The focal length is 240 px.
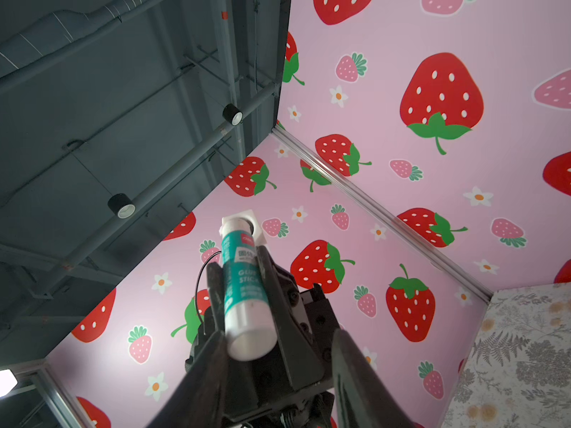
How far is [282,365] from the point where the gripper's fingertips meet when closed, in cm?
5.7

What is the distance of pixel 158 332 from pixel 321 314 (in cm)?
72.6

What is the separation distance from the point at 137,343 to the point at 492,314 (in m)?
1.05

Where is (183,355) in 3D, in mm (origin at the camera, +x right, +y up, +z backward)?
(-296, -381, -690)

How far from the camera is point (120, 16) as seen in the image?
130.6 centimetres

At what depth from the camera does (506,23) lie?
383mm

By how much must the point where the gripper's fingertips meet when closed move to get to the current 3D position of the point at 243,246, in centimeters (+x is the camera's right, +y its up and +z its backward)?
(-2.0, 3.3, -3.2)

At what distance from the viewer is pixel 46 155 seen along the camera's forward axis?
6.404ft

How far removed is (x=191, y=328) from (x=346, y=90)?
78.3cm

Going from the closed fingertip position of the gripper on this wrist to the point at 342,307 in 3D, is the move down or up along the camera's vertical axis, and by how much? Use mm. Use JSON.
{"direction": "down", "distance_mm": 228}

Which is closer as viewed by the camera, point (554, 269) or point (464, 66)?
point (464, 66)

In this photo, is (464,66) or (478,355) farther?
(478,355)

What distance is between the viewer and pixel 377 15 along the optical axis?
0.49 metres

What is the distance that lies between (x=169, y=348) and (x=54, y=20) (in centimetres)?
153.4

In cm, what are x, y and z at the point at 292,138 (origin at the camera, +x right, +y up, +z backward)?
(2.8, 28.2, -95.7)

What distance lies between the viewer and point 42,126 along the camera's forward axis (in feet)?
5.98

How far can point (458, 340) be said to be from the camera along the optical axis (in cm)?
77.7

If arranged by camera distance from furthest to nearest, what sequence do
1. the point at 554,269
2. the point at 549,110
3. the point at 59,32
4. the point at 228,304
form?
1. the point at 59,32
2. the point at 554,269
3. the point at 549,110
4. the point at 228,304

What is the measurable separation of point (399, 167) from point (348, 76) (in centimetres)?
28.6

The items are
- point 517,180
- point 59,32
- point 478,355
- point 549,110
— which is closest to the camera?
point 549,110

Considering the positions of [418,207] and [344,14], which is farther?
[418,207]

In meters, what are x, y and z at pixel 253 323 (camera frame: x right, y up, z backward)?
(-0.013, -0.040, -0.093)

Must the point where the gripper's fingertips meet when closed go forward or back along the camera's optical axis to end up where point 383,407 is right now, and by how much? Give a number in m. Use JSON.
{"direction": "back", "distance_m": 0.033}

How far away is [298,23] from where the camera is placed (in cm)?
62.3

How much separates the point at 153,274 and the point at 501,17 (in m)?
0.97

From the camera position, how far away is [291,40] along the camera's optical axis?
67.1 centimetres

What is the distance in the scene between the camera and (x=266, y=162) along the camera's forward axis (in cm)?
93.9
